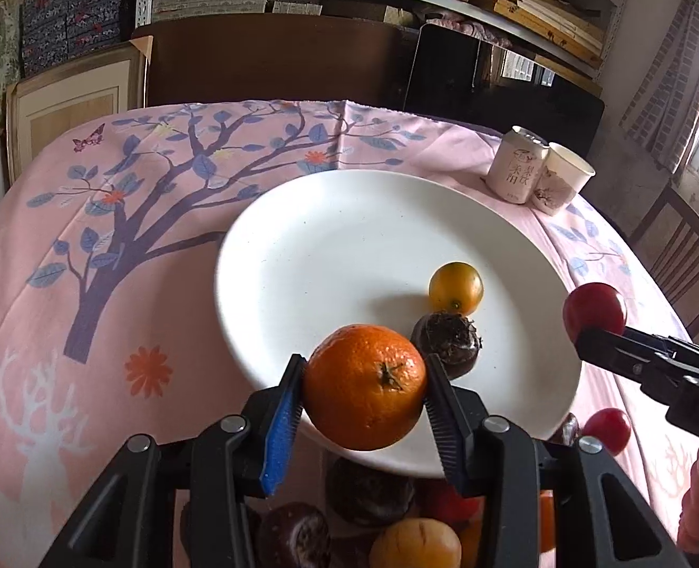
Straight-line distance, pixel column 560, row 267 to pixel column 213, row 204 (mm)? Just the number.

354

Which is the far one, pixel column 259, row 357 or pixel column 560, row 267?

pixel column 560, row 267

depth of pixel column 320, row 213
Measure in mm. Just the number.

258

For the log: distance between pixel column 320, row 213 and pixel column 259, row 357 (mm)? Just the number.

142

